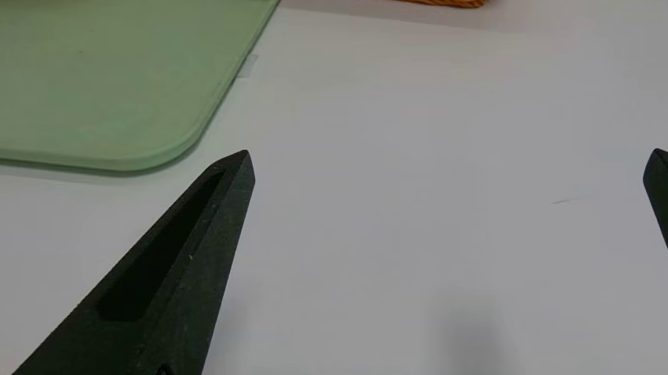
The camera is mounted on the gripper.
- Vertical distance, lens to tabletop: 0.178 metres.
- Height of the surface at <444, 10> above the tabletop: 0.000 metres.
